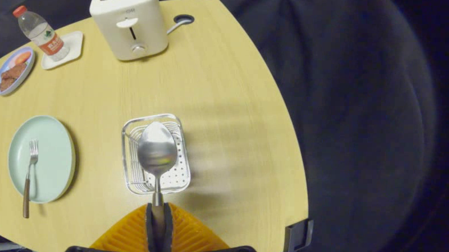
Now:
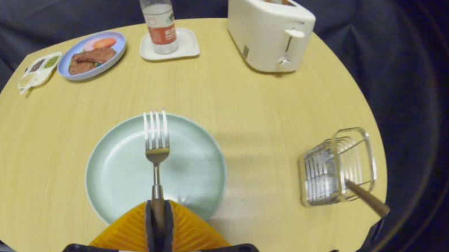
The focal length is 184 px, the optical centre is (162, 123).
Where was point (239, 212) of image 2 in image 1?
[92, 187]
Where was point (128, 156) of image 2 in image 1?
[28, 148]
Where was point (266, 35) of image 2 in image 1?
[107, 31]
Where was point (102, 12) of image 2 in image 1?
hidden
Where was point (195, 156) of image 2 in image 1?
[60, 144]
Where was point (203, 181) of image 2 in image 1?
[66, 162]
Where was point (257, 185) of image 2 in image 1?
[103, 165]
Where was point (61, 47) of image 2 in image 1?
out of view
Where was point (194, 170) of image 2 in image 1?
[61, 154]
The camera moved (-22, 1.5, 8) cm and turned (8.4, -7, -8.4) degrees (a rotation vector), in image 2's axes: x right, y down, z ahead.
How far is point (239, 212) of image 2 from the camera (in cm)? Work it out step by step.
Match in image 1: (92, 187)
Lens distortion: too large to triangulate
Depth by eye ≈ 21.0 cm
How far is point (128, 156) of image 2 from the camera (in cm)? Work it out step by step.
Match in image 1: (28, 148)
Lens distortion: too large to triangulate
Depth by eye ≈ 27.8 cm
